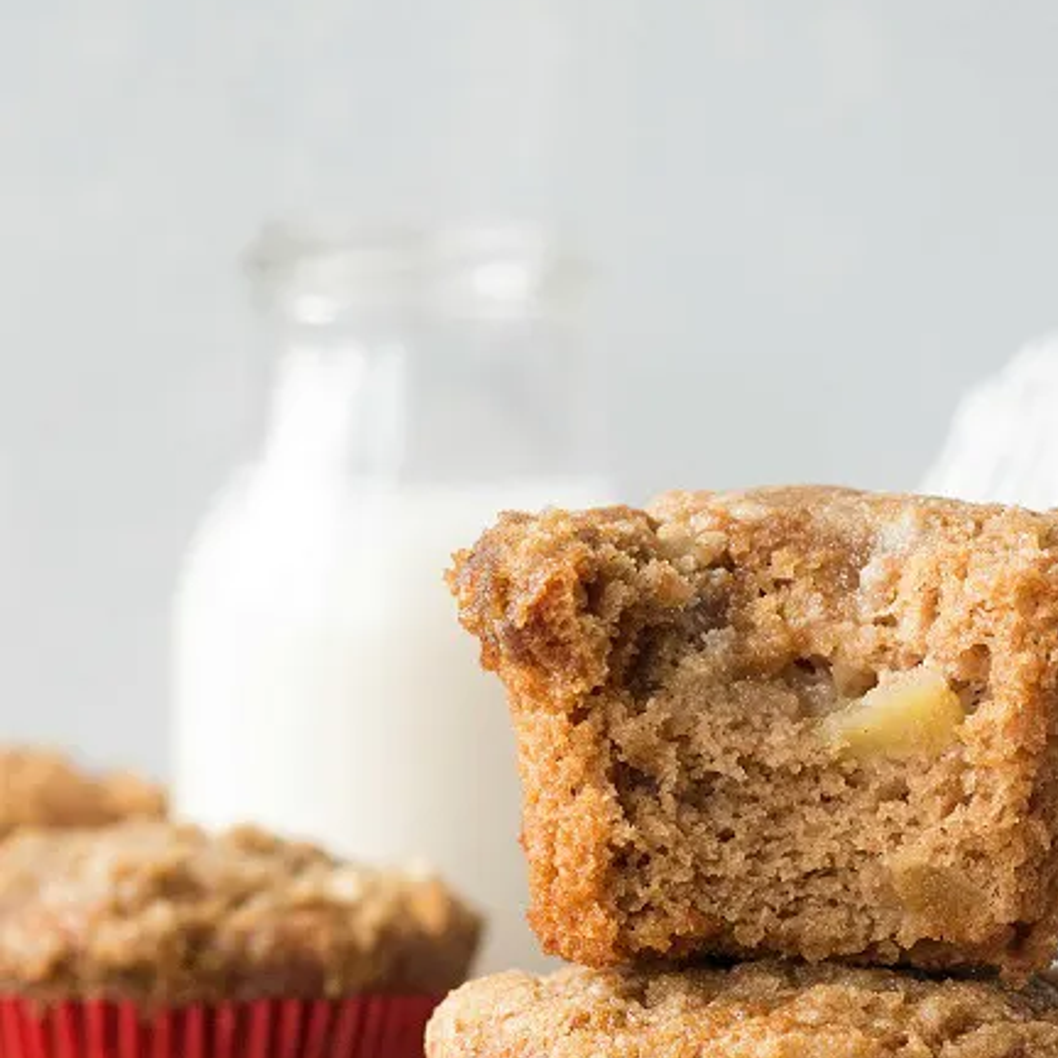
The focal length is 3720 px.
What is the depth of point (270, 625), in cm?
54.9
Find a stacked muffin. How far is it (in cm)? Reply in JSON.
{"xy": [804, 973], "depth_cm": 36.7}
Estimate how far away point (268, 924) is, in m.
0.46
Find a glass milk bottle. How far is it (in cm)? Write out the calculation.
Location: (373, 552)
Endpoints: (336, 846), (432, 236)
Apparent size = √((432 − 336)² + (846 − 236)²) = 618 px
Real size ≈ 9.2 cm
Depth = focal length × real size / apparent size = 3720 × 9.2 / 618 = 55.4 cm
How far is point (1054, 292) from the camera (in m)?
0.62
